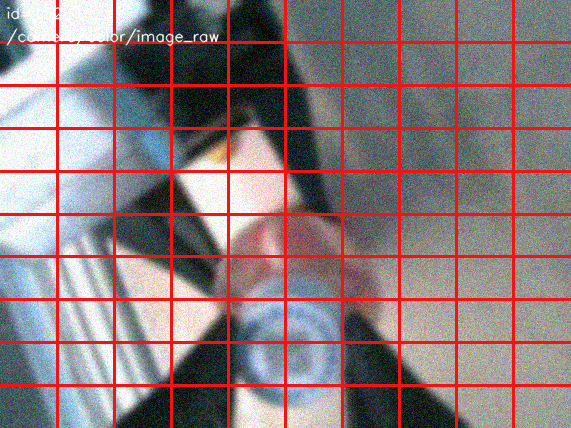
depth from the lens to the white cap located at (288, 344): 8.7 centimeters
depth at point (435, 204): 25.0 centimeters
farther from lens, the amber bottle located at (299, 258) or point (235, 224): Point (235, 224)
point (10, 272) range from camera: 36.7 centimeters
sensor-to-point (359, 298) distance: 12.7 centimeters
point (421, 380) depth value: 25.9 centimeters
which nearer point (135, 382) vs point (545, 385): Point (545, 385)
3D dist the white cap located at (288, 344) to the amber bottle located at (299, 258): 4.3 centimeters
